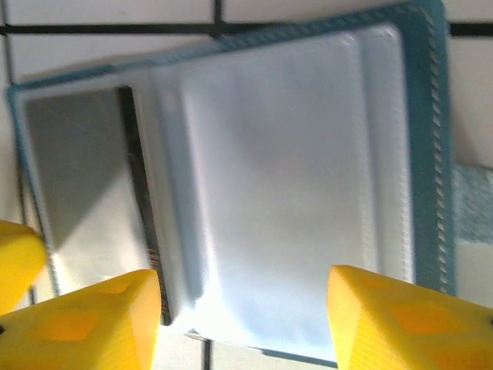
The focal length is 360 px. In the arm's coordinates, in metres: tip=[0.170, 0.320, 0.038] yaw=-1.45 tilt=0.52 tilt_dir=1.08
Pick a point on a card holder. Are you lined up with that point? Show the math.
Card holder: pixel (289, 160)
Where the gripper would land: (267, 258)
Offset right in the picture ≈ 0.007 m
Offset up in the picture ≈ 0.030 m
Picture right, in the arm's axes = (cos(yaw), sin(yaw)) = (cos(-1.45), sin(-1.45)) = (0.121, -0.993)
Picture up, in the arm's axes = (-sin(yaw), cos(yaw)) = (0.993, 0.121)
Move = offset right * picture right + offset up * picture up = 0.007 * (0.121, -0.993) + 0.030 * (0.993, 0.121) = (0.031, -0.003) m
New position = tip + move = (0.170, 0.320) + (0.031, -0.003) = (0.201, 0.317) m
Length of the move = sqrt(0.031^2 + (-0.003)^2) = 0.031 m
Lined up (within 0.02 m)? 0.031 >= 0.02, so no
